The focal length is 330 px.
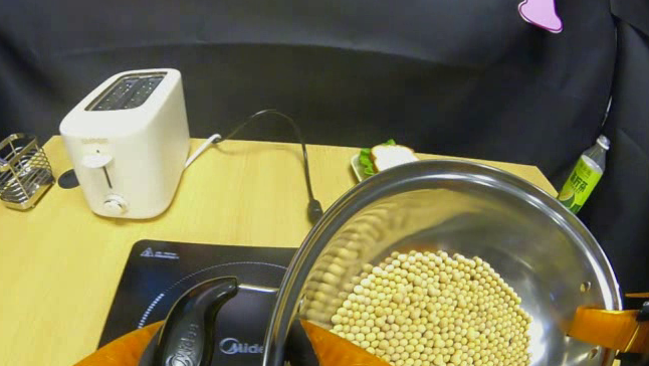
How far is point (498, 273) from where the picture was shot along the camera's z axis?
0.23 m

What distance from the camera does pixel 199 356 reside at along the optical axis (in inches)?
3.74

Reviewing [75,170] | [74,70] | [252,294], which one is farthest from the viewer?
[74,70]

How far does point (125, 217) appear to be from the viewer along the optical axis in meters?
0.37

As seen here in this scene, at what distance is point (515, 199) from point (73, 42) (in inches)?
29.16

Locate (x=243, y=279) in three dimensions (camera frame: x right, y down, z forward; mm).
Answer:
(-76, 108, 296)

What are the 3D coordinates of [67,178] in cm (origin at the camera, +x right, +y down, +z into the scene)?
(-42.0, -1.2, 40.8)

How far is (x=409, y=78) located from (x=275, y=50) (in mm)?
292

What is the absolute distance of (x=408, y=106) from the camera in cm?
69.8

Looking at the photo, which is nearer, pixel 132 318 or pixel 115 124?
pixel 132 318

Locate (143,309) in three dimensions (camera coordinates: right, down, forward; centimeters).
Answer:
(-16.1, 13.5, 24.1)

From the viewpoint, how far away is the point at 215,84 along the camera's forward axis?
58.4cm

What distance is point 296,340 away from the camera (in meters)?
0.11

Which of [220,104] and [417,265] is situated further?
[220,104]

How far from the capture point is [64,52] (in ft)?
1.44

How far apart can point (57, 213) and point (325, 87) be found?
0.56 metres

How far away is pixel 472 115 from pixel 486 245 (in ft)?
2.00

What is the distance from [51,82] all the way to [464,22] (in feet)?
2.99

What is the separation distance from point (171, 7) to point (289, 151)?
386 millimetres

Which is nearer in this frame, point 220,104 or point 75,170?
point 75,170

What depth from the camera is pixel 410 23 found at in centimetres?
57.4

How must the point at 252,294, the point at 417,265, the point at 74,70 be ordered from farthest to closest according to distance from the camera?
the point at 74,70 → the point at 252,294 → the point at 417,265

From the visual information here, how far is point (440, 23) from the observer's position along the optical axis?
22.84 inches
